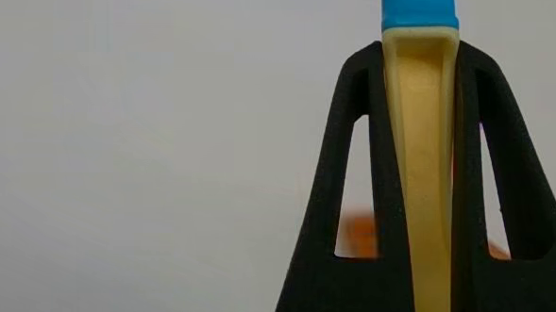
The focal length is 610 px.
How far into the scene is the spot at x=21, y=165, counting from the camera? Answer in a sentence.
It's roughly 38.8 centimeters from the lens.
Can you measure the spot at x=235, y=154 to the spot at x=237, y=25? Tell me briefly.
Around 8.6 centimeters.
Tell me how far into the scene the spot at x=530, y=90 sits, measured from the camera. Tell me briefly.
35.9 centimeters or so.
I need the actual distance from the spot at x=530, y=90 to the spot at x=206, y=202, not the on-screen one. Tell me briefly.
Somewhere around 20.7 centimeters.
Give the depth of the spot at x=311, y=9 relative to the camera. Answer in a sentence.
The depth is 39.3 centimeters.
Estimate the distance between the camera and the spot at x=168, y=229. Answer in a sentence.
The depth is 36.7 centimeters.
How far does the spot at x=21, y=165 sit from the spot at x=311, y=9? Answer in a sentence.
That's roughly 20.0 centimeters.
